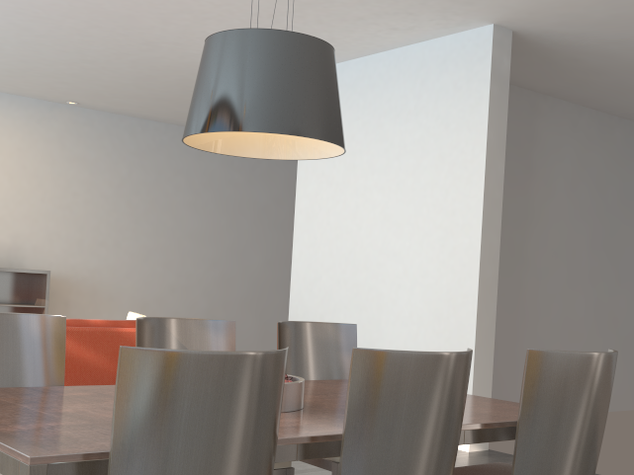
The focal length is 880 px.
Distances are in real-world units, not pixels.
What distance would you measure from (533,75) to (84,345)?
15.5 feet

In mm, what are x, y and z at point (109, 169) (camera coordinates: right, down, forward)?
(-2551, -834, 10796)

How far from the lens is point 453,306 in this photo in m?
6.59

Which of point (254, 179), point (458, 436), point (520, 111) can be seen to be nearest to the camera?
point (458, 436)

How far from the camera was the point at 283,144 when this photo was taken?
3.32m

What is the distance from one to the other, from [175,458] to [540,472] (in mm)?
1431

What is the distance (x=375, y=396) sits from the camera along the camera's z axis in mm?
2369

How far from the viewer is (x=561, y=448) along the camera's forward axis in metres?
2.87

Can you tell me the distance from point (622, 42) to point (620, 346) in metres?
3.87

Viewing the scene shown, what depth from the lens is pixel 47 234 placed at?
1028 centimetres

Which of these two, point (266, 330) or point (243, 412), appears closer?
point (243, 412)

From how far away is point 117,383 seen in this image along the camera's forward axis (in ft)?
6.37

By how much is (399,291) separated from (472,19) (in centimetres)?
215

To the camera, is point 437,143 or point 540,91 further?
point 540,91

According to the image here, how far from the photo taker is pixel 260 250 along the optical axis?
1222 centimetres

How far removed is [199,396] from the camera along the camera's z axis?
76.6 inches

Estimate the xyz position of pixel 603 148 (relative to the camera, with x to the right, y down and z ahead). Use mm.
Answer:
(2996, -925, 9273)

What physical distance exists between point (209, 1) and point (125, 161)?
192 inches

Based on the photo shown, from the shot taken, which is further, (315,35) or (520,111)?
(520,111)

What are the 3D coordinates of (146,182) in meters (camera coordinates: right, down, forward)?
(-2.15, -0.70, 11.12)

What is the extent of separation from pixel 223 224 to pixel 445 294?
18.6 ft

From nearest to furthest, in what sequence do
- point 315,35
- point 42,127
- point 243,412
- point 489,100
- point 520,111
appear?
1. point 243,412
2. point 489,100
3. point 315,35
4. point 520,111
5. point 42,127

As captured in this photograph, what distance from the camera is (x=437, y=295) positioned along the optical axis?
6.73m
